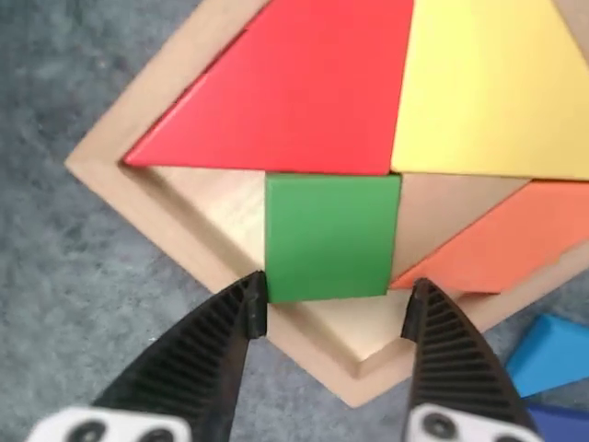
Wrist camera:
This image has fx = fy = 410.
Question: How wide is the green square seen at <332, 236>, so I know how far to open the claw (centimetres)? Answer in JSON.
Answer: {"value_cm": 4}

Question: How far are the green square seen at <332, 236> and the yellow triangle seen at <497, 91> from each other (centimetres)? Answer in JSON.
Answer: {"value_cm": 6}

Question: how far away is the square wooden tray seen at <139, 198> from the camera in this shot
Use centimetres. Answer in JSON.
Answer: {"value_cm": 12}

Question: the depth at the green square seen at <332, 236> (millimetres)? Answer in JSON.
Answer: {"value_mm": 118}

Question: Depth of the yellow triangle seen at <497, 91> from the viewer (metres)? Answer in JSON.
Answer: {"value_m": 0.10}

